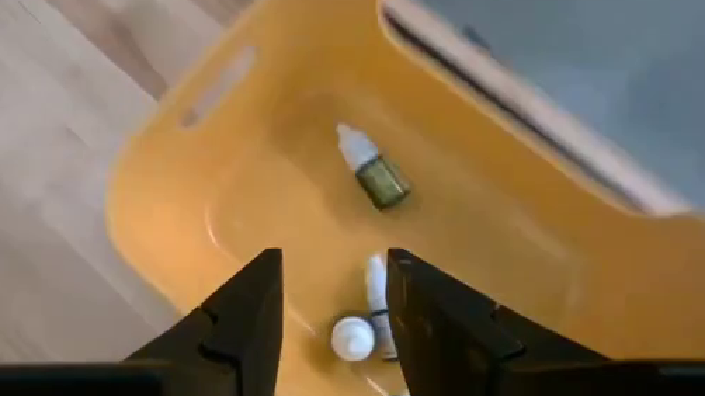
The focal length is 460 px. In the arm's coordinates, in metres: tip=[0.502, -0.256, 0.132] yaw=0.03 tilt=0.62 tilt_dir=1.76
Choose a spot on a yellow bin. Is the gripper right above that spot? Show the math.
Yellow bin: pixel (190, 201)
Where the gripper would land: (344, 287)
Offset right in the image ~ -0.073 m
Offset up in the image ~ 0.040 m
Image right, in the arm's axes = (cos(yaw), sin(yaw)) = (cos(0.03), sin(0.03)) = (1.000, 0.030)
Image up, in the arm's axes = (-sin(yaw), cos(yaw)) = (-0.030, 1.000)
Move = offset right * image right + offset up * image up = -0.073 * (1.000, 0.030) + 0.040 * (-0.030, 1.000) = (-0.074, 0.038) m
Target = tip + move = (0.502, -0.256) + (-0.074, 0.038) = (0.428, -0.218) m
Distance to move = sqrt((-0.074)**2 + 0.038**2) = 0.083 m
Lined up (within 0.02 m)? 0.083 >= 0.02, so no
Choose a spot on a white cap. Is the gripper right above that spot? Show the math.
White cap: pixel (357, 146)
Where the gripper would land: (344, 287)
Offset right in the image ~ 0.009 m
Offset up in the image ~ 0.071 m
Image right, in the arm's axes = (cos(yaw), sin(yaw)) = (cos(0.03), sin(0.03)) = (1.000, 0.030)
Image up, in the arm's axes = (-sin(yaw), cos(yaw)) = (-0.030, 1.000)
Move = offset right * image right + offset up * image up = 0.009 * (1.000, 0.030) + 0.071 * (-0.030, 1.000) = (0.007, 0.071) m
Target = tip + move = (0.502, -0.256) + (0.007, 0.071) = (0.509, -0.185) m
Distance to move = sqrt(0.007**2 + 0.071**2) = 0.071 m
Lined up (within 0.02 m)? 0.071 >= 0.02, so no
